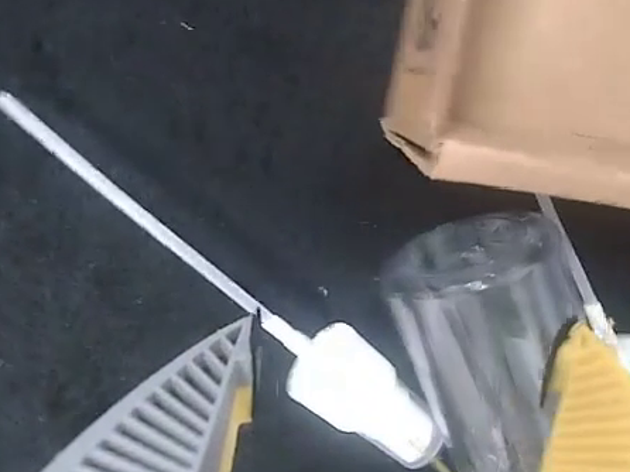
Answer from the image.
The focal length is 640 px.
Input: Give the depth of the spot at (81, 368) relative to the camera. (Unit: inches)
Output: I'd estimate 6.8 inches.
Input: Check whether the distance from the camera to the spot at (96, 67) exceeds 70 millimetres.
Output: yes
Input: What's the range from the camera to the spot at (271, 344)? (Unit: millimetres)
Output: It's 176 millimetres away.
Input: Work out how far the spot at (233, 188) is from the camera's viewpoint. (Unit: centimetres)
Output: Around 16.4 centimetres.
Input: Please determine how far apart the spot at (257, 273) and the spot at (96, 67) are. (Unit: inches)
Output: My estimate is 2.5 inches.
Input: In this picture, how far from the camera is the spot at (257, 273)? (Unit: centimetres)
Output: It's roughly 17.0 centimetres from the lens.
